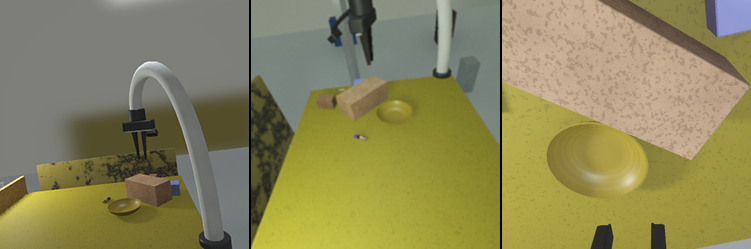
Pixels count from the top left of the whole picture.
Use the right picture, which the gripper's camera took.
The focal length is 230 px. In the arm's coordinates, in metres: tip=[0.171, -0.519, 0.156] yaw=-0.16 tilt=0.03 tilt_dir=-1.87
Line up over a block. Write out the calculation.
Block: at (740, 9)
Spot straight below the gripper: (641, 129)
Offset right in the picture ≈ 0.090 m
Offset up in the picture ≈ 0.097 m
Picture right, in the arm's axes = (cos(yaw), sin(yaw)) = (cos(-0.16), sin(-0.16)) = (0.987, -0.159)
Picture up, in the arm's axes = (-sin(yaw), cos(yaw)) = (0.159, 0.987)
Move = offset right × picture right + offset up × picture up = 0.090 × (0.987, -0.159) + 0.097 × (0.159, 0.987) = (0.104, 0.081) m
Goal = tip + move = (0.171, -0.519) + (0.104, 0.081) = (0.275, -0.438) m
Distance to move = √(0.104² + 0.081²) = 0.132 m
Lined up to begin with (within 0.02 m)? 0.132 ≥ 0.02, so no
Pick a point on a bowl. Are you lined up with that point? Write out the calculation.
Bowl: at (596, 160)
Spot straight below the gripper: (641, 129)
Offset right in the picture ≈ -0.079 m
Offset up in the picture ≈ -0.110 m
Picture right, in the arm's axes = (cos(yaw), sin(yaw)) = (cos(-0.16), sin(-0.16)) = (0.987, -0.159)
Picture up, in the arm's axes = (-sin(yaw), cos(yaw)) = (0.159, 0.987)
Move = offset right × picture right + offset up × picture up = -0.079 × (0.987, -0.159) + (-0.110) × (0.159, 0.987) = (-0.095, -0.096) m
Goal = tip + move = (0.171, -0.519) + (-0.095, -0.096) = (0.076, -0.615) m
Distance to move = √((-0.095)² + (-0.096)²) = 0.135 m
Lined up (within 0.02 m)? 0.135 ≥ 0.02, so no
